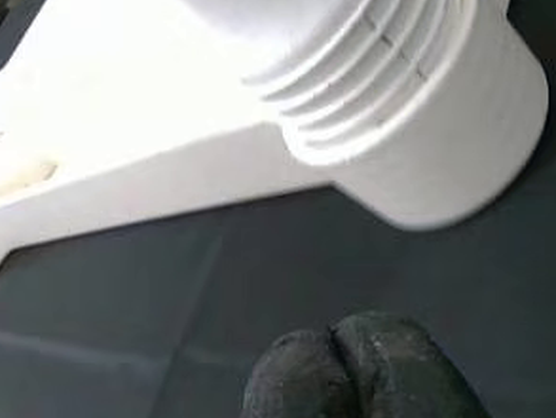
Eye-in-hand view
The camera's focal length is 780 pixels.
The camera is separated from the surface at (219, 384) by 23.9cm.
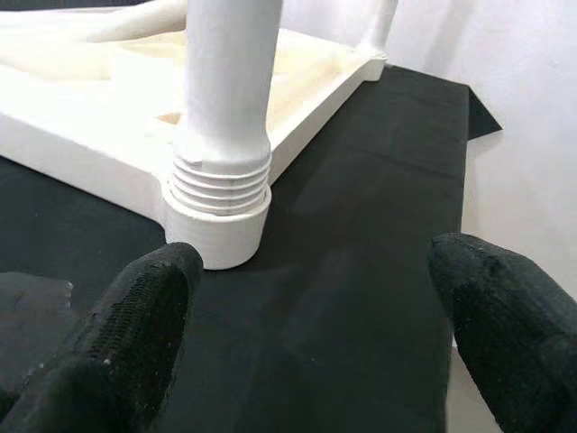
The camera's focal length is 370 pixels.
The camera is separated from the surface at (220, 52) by 14.4cm.
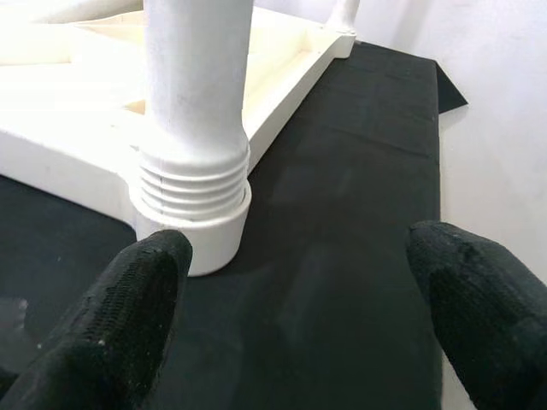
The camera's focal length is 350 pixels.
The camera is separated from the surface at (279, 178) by 28.2cm.
